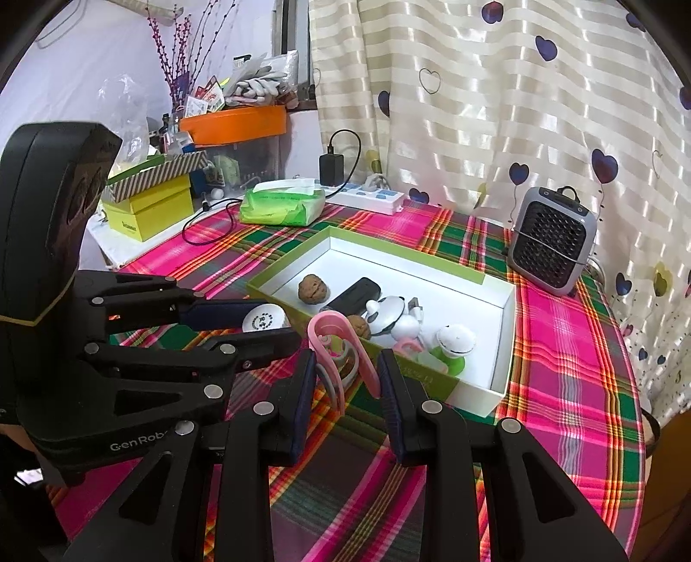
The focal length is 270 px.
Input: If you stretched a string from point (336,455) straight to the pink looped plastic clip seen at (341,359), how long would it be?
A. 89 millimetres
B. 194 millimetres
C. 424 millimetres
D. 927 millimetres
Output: A. 89 millimetres
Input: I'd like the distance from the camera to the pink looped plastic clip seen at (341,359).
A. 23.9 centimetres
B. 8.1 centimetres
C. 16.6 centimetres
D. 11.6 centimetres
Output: D. 11.6 centimetres
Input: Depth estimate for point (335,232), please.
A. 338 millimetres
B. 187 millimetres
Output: A. 338 millimetres
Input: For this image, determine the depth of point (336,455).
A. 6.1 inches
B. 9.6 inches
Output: A. 6.1 inches
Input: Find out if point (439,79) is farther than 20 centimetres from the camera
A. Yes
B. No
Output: A. Yes
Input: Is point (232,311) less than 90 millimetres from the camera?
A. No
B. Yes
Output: A. No
